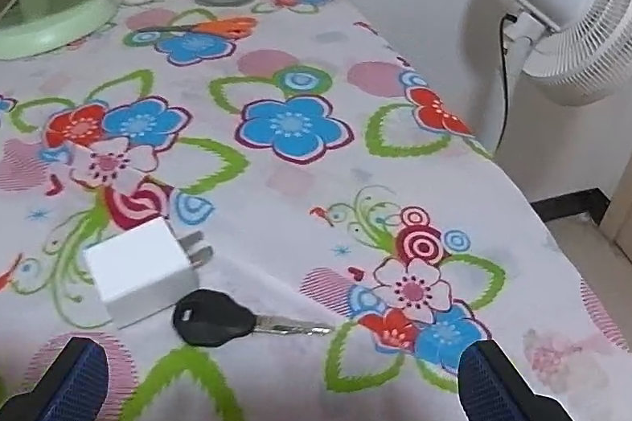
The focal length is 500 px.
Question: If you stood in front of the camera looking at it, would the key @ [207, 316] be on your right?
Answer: yes

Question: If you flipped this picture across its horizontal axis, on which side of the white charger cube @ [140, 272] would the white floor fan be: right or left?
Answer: right

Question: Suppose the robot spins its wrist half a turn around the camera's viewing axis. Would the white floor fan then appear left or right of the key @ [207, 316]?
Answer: left

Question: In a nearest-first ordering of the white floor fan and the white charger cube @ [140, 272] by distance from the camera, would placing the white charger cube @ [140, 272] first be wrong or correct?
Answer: correct

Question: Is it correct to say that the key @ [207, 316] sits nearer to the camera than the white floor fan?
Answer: yes

